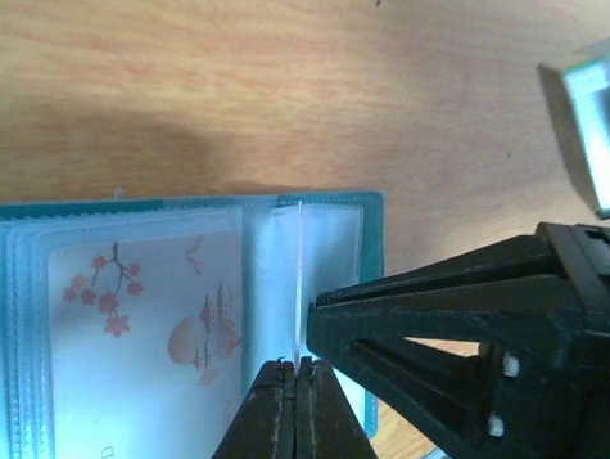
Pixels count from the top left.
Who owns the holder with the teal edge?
I can't tell from the photo who owns it.

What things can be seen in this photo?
black gripper fingers, a teal-edged holder with clear sleeves, a table

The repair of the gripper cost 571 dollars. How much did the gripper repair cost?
The gripper repair cost 571 dollars.

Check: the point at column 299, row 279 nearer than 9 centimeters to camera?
No

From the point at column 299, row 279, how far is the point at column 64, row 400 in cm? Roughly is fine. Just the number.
8

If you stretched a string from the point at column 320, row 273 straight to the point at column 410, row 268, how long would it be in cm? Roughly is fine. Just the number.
7

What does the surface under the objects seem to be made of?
wood or wood-look laminate

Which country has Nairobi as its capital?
Kenya

